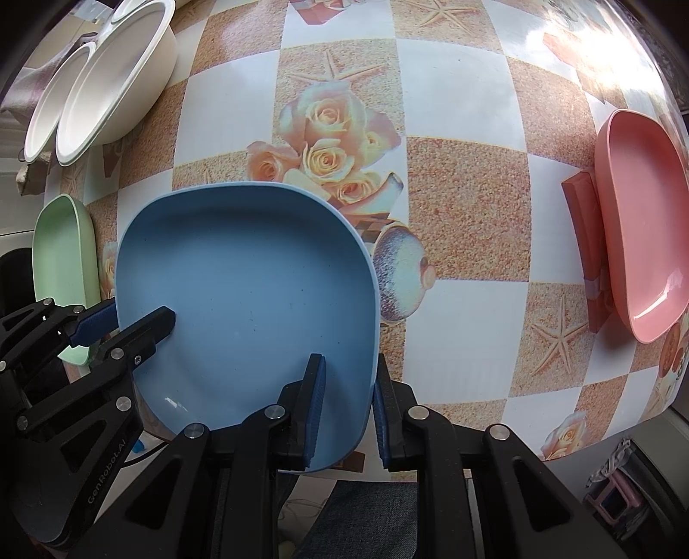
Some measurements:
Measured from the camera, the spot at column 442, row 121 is 0.11 meters away.
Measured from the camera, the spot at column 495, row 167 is 0.11 meters away.
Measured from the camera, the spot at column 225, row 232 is 0.12 meters away.
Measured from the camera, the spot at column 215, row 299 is 0.13 meters away.
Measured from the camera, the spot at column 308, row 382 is 0.09 meters away.
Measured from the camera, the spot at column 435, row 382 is 0.14 meters away.
